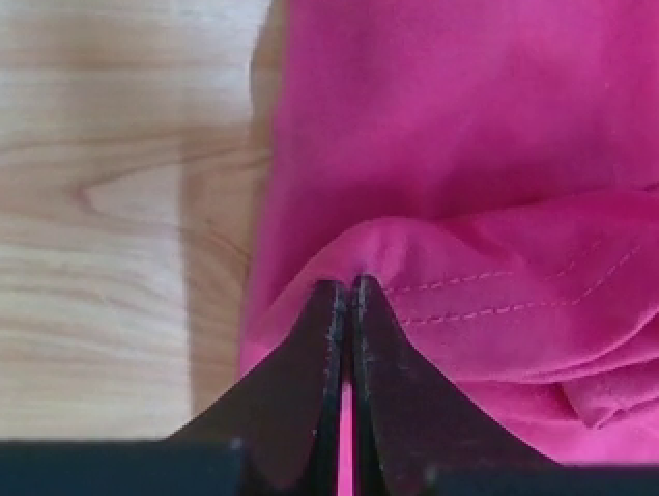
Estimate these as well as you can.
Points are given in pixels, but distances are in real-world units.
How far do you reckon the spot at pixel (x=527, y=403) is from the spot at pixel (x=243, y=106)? 9.4 cm
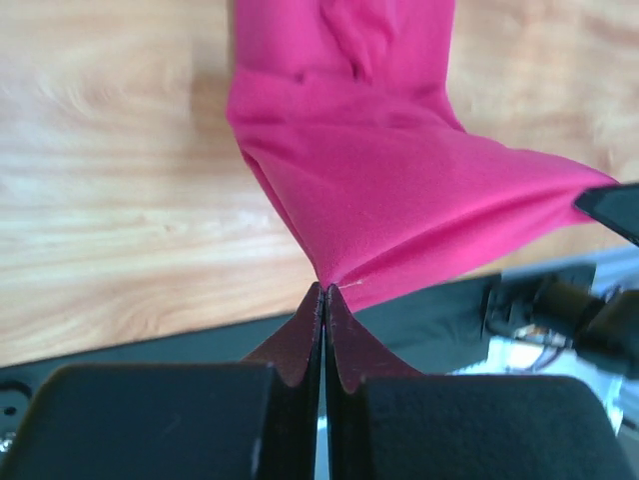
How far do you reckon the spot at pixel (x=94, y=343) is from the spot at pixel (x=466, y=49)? 37.0 cm
